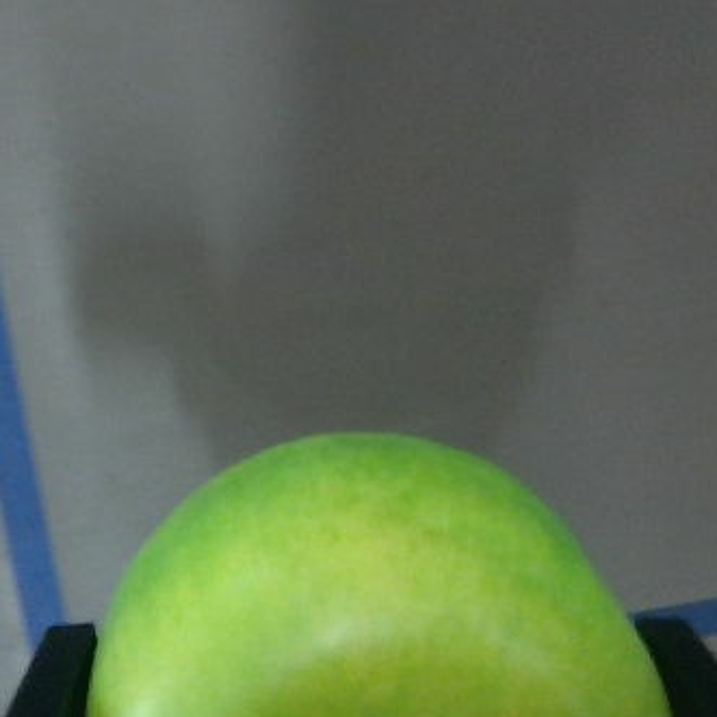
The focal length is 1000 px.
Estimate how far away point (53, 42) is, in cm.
21.4
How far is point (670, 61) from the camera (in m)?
0.222
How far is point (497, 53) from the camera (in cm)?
21.9
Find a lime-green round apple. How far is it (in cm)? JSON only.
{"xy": [360, 624], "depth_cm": 14.4}
